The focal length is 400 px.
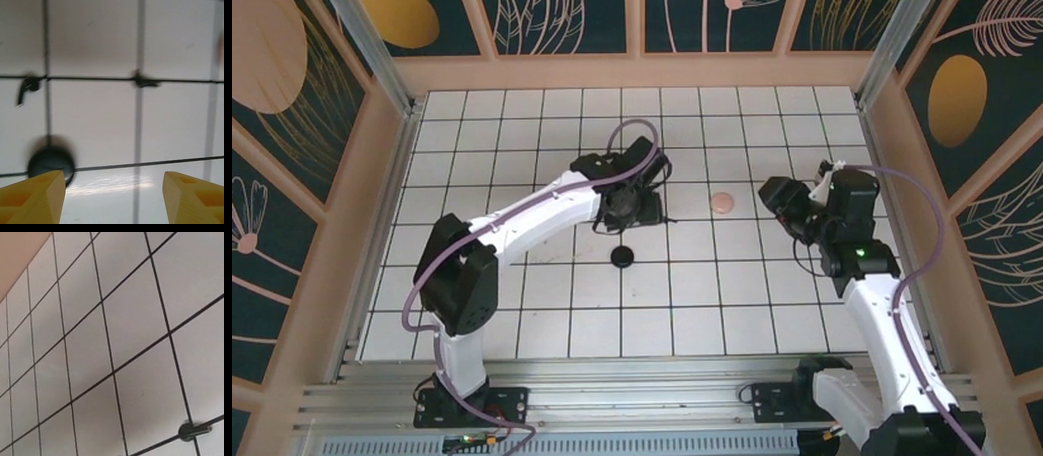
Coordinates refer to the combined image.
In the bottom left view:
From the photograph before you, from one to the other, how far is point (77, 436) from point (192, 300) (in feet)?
0.79

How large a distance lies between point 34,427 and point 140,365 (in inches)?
10.40

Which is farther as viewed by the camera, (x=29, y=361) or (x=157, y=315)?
(x=29, y=361)

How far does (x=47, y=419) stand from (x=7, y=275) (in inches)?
12.22

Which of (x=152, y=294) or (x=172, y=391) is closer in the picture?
(x=172, y=391)

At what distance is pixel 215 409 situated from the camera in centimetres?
34.0

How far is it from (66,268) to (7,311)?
23.1 centimetres

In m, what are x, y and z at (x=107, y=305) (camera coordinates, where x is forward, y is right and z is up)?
(0.503, -0.005, 0.048)

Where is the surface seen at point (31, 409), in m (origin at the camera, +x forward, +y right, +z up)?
(0.638, -0.125, -0.104)

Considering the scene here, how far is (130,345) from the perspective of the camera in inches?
17.85

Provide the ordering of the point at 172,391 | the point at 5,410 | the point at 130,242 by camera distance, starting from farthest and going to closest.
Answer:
1. the point at 5,410
2. the point at 130,242
3. the point at 172,391

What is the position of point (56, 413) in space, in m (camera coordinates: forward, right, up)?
(0.571, -0.078, -0.099)

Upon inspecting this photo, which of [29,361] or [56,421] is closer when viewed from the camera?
[56,421]

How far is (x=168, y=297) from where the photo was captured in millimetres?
411

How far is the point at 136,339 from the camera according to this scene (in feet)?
1.46

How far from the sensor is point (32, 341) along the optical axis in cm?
67.4

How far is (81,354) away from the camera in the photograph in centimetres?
53.7

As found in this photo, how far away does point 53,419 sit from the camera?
57.7cm

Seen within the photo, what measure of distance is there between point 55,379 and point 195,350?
0.28 m

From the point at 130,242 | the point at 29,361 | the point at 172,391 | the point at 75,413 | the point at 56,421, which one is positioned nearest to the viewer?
the point at 172,391

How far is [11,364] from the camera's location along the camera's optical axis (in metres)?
0.73

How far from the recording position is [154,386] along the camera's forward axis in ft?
1.34

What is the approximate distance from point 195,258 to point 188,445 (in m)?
0.18
